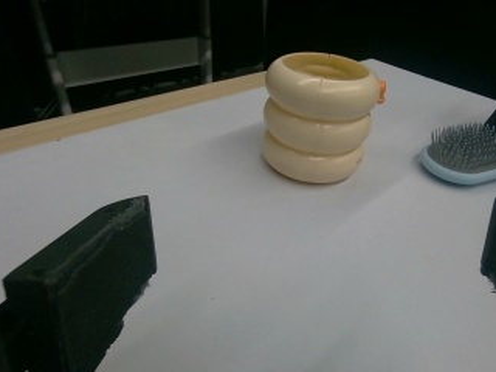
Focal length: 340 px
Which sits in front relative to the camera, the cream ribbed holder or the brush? Between the cream ribbed holder and the brush, the one closer to the camera is the cream ribbed holder.
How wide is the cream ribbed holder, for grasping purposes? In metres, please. To fit around the cream ribbed holder, the fingers should spread 0.096 meters.
